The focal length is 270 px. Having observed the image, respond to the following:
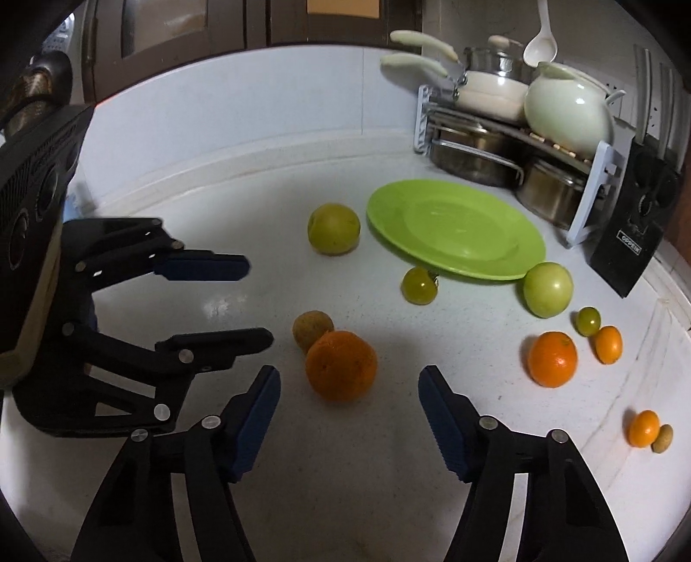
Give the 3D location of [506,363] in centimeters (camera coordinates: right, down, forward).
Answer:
(11.6, 4.9, 16.8)

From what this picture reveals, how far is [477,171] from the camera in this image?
40.3cm

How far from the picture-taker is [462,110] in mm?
361

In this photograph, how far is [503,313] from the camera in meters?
0.202

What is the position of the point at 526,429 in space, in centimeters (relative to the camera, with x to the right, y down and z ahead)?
(11.6, 8.7, 13.1)

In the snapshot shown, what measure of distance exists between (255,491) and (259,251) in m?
0.218

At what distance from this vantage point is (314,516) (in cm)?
10.4

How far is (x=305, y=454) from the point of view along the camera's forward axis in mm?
130

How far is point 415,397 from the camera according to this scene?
0.506 ft

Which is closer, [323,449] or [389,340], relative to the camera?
[323,449]

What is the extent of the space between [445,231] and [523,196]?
0.743ft

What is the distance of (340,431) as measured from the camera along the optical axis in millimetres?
140

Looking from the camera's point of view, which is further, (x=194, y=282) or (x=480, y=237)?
(x=480, y=237)

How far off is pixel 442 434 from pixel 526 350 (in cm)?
14.1

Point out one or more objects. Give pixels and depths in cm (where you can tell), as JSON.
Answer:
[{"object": "black knife block", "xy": [631, 242]}, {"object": "large orange", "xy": [340, 365], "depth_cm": 13.5}, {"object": "dish rack", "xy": [554, 148], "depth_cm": 23.7}, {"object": "empty green plate", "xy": [454, 228], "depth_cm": 28.7}, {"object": "yellow-green fruit", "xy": [334, 228], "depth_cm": 22.8}, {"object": "small brown fruit", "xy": [311, 330], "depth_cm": 16.7}]

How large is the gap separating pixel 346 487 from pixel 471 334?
140mm

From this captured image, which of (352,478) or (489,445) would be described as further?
(352,478)

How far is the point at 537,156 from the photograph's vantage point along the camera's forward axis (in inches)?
12.24
